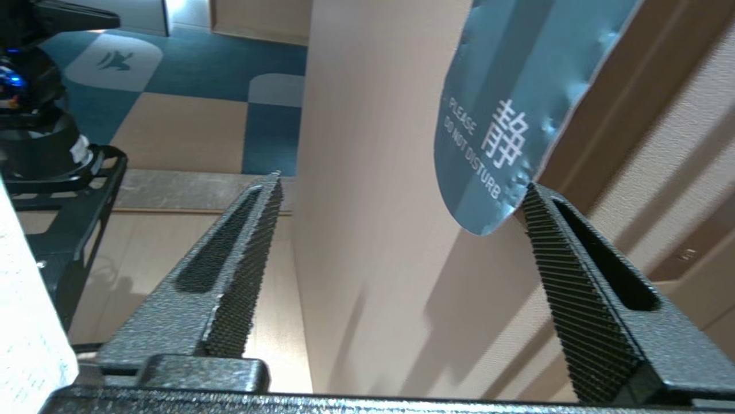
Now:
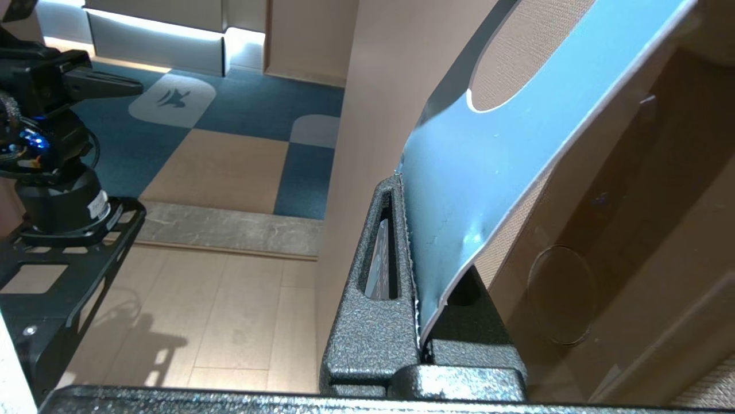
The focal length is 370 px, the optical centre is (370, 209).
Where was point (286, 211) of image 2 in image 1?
[254, 170]
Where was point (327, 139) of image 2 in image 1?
[288, 98]
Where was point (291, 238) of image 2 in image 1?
hidden
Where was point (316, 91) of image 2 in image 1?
[270, 49]
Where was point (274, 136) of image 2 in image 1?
[231, 97]
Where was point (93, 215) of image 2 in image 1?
[76, 159]
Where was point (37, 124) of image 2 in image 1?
[11, 60]
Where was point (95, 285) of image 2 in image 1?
[92, 225]
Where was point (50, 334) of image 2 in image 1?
[61, 266]
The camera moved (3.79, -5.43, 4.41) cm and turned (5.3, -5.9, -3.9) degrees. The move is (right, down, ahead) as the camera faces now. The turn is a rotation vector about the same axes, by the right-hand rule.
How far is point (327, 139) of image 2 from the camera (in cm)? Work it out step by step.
In image 1: (288, 98)
Lens distortion: small
Corrected for the turn = (288, 98) rotated by (-5.3, 5.9, 3.9) degrees = (335, 132)
Parallax in x = 335 − 327 = 8 px, too small to triangulate
Depth by eye ≈ 222.4 cm
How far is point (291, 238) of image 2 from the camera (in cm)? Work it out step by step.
In image 1: hidden, so can't triangulate
Depth by eye ≈ 145.0 cm
